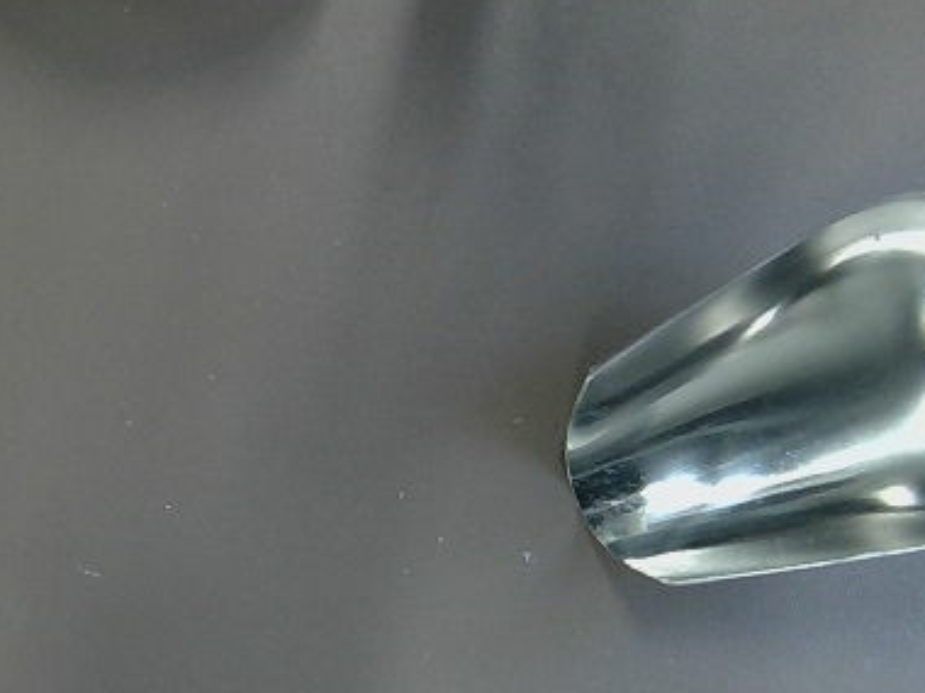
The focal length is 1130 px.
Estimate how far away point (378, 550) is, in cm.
35.3
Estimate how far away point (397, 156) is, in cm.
36.3
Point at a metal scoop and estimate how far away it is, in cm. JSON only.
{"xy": [850, 395], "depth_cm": 31.4}
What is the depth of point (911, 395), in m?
0.310
